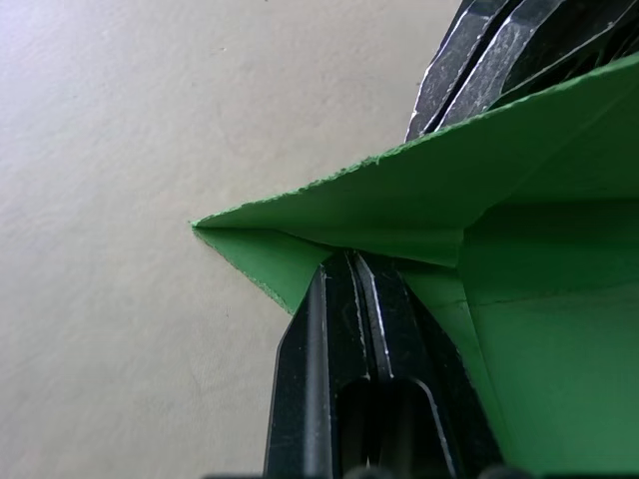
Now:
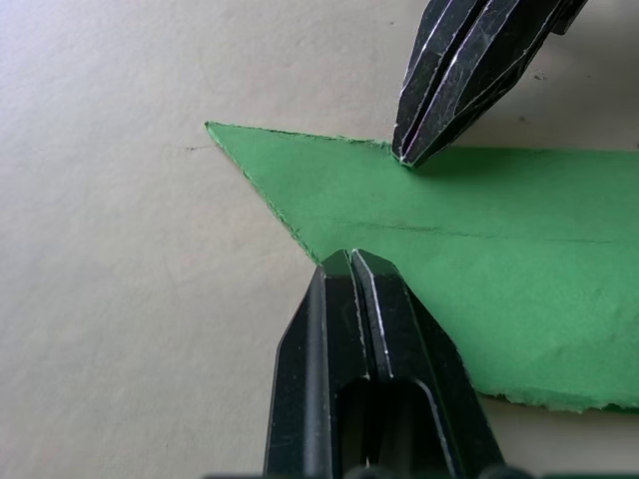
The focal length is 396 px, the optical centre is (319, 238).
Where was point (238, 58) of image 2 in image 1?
[260, 115]
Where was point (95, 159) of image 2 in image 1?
[102, 229]
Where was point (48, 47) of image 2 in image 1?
[50, 97]
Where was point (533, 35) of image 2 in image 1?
moved
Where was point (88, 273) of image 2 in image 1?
[94, 375]
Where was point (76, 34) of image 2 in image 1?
[81, 83]
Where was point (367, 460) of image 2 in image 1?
on the gripper
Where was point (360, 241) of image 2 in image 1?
hidden
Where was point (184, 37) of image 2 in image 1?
[200, 90]
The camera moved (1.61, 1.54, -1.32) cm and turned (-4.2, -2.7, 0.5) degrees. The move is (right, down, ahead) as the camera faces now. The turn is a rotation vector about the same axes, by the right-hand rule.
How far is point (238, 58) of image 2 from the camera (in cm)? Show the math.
Match in image 1: (260, 115)
Lens distortion: small
With the camera's turn undone = (260, 115) rotated by (4.2, 2.7, -0.5) degrees = (276, 84)
Shift in x = 276 - 238 = 38 px
Pixels from centre = 276 - 319 = -43 px
Depth = (focal length * move right - pixels from centre * move ahead) / shift = (396 * 1.61 - (-43) * (-1.32)) / 38 = (637.56 - 56.76) / 38 = 580.8 / 38 = 15.3 cm
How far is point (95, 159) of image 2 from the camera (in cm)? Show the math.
Match in image 1: (102, 229)
Lens distortion: small
With the camera's turn undone = (102, 229) rotated by (4.2, 2.7, -0.5) degrees = (125, 202)
Shift in y = 202 - 159 = 43 px
Pixels from centre = 202 - 238 = -36 px
Depth = (focal length * move down - pixels from centre * move ahead) / shift = (396 * 1.54 - (-36) * (-1.32)) / 43 = (609.84 - 47.52) / 43 = 562.32 / 43 = 13.1 cm
